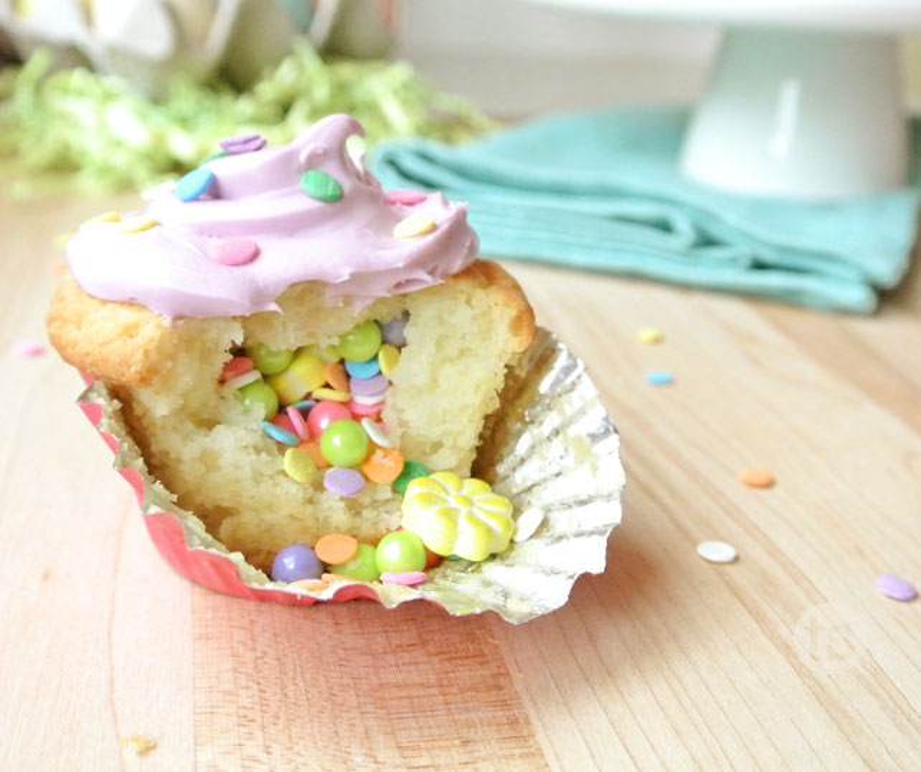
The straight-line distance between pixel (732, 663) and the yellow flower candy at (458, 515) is 42 mm.
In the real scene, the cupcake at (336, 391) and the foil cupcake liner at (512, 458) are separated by 28 mm, point to point.
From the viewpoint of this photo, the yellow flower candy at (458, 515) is 238 mm away.
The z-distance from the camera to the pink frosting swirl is 234 mm.
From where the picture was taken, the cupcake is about 250 mm away.
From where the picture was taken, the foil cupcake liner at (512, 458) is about 257 mm away.
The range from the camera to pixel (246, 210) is 234 mm.
